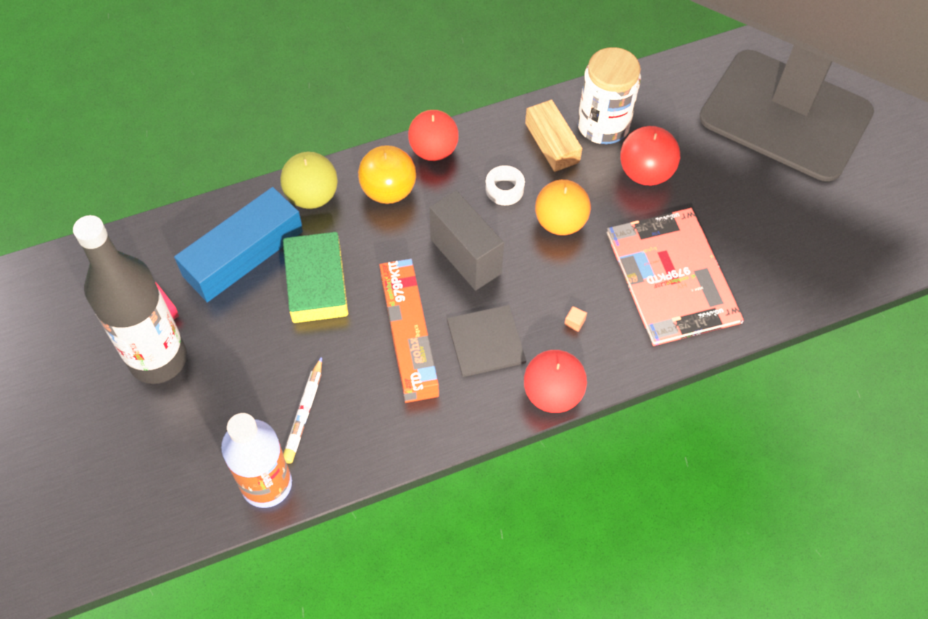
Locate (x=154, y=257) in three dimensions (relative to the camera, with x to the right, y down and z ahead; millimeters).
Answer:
(-419, -70, 1460)

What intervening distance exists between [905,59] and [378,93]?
1.362 metres

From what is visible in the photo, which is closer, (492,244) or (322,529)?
(492,244)

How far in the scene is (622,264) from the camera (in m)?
1.451

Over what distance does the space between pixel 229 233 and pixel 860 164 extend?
893 mm

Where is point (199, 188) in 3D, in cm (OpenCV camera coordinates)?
(-58.0, -26.5, 236.8)

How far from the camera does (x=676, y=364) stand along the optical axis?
139.0cm

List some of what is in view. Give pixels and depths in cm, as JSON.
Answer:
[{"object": "block", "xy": [553, 135], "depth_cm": 152.3}]

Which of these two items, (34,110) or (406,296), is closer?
(406,296)

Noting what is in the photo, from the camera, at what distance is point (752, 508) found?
2.025m

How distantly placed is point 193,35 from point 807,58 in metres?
1.596

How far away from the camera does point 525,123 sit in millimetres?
1576

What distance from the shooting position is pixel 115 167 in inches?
94.22

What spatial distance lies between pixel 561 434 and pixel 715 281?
727mm

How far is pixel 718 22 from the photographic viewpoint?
2621 millimetres

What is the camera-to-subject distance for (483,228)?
1.393 metres

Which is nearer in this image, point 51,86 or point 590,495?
point 590,495

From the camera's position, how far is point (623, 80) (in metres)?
1.455
